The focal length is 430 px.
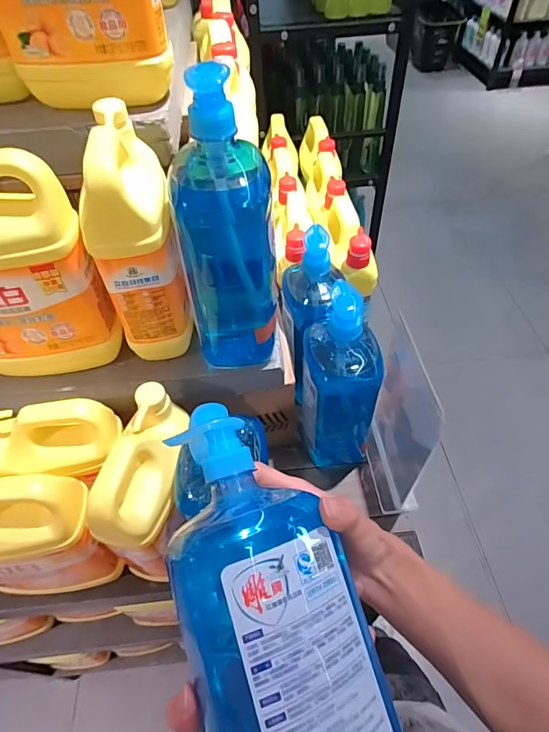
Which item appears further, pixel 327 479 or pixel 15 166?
pixel 327 479

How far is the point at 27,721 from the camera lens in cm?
116.5

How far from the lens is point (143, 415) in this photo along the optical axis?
420 millimetres

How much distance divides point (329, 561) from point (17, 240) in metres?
0.341

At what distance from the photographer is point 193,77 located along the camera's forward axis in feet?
0.976

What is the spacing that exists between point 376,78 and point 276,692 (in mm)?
1047

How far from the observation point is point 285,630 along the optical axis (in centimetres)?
23.5

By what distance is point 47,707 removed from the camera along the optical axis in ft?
3.839

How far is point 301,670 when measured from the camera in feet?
0.758

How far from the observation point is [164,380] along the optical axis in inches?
18.95

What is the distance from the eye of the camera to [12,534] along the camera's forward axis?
0.389 metres

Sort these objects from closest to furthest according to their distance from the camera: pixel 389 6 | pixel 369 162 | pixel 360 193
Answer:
pixel 389 6
pixel 369 162
pixel 360 193

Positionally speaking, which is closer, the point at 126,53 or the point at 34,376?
the point at 126,53

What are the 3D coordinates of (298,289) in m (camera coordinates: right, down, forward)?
(0.032, -0.100, 0.561)

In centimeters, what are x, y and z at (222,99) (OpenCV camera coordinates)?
(-3.9, -19.6, 31.3)

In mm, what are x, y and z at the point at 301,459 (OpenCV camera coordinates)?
(39, 137, 621)

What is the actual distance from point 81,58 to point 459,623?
57.3 centimetres

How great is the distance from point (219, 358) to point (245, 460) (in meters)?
0.206

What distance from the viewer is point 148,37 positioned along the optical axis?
0.389 metres

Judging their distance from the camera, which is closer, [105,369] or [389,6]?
[105,369]

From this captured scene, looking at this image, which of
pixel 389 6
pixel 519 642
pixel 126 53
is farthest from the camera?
pixel 389 6

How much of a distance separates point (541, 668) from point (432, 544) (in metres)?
1.236

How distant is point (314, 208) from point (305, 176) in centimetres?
15.3
